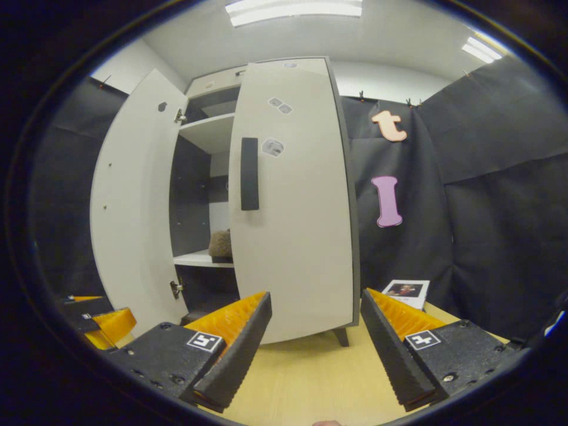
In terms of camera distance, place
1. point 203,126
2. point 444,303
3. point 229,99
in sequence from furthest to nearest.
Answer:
point 444,303
point 229,99
point 203,126

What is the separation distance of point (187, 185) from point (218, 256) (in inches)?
13.43

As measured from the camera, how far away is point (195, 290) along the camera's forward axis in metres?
0.527

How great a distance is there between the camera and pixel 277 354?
375 millimetres

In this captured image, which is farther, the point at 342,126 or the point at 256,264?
the point at 342,126

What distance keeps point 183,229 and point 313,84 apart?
24.80 inches

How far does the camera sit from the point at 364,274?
0.864 meters

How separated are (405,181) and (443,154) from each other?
349mm

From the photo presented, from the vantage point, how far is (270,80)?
0.388 metres

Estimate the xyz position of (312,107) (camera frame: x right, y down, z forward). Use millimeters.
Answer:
(61, -299, 403)

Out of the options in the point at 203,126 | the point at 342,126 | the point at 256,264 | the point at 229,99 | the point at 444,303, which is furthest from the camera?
the point at 444,303

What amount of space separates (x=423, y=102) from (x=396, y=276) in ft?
4.481

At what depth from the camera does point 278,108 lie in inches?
15.10

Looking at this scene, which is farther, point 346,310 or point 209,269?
point 209,269

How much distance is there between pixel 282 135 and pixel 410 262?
38.24 inches

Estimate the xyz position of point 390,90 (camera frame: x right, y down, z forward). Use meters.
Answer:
(0.781, -1.120, 1.015)

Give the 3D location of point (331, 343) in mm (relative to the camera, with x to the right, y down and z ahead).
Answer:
(118, 426, 409)

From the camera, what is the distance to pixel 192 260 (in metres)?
0.452

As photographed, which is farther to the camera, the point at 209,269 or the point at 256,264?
the point at 209,269

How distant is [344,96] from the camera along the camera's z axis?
1044 millimetres

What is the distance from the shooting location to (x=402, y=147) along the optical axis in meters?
0.892

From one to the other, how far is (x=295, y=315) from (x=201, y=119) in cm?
80.1

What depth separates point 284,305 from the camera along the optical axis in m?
0.347
